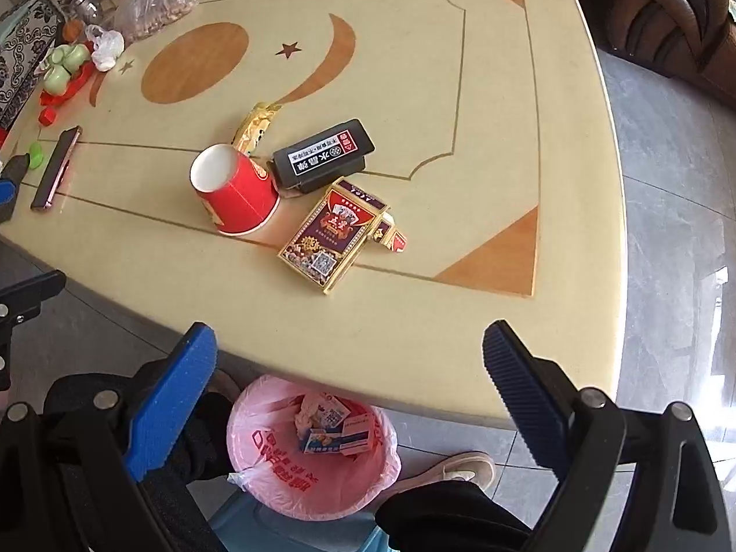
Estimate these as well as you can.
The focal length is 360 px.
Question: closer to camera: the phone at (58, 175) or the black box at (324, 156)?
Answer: The closer one is the black box.

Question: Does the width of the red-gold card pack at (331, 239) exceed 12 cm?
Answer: no

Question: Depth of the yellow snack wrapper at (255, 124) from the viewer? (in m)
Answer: Maybe 0.383 m.

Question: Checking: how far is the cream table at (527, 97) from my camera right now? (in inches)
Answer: Somewhere near 15.0 in.

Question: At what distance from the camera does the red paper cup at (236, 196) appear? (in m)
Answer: Around 0.308 m.

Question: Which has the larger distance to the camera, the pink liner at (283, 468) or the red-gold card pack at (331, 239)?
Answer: Looks like the pink liner.

